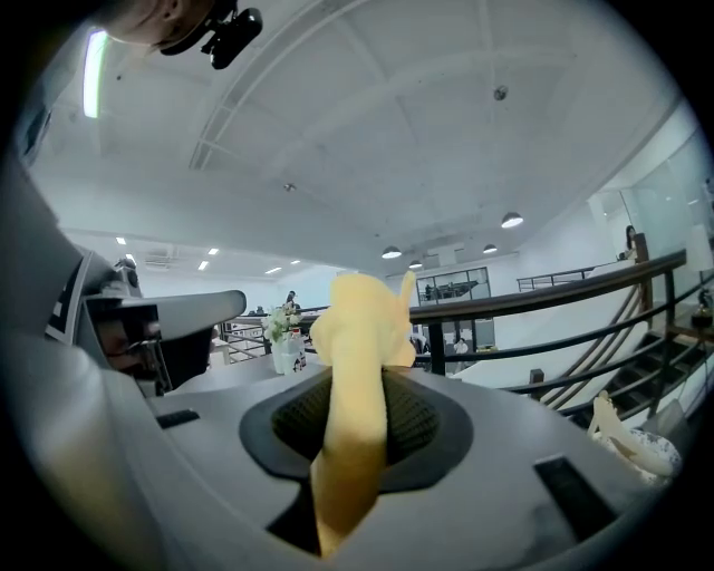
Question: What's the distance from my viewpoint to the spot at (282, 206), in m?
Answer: About 3.10 m.

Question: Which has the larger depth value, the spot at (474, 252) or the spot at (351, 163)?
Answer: It would be the spot at (474, 252).

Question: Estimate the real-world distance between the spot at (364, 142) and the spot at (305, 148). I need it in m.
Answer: They're about 0.97 m apart.

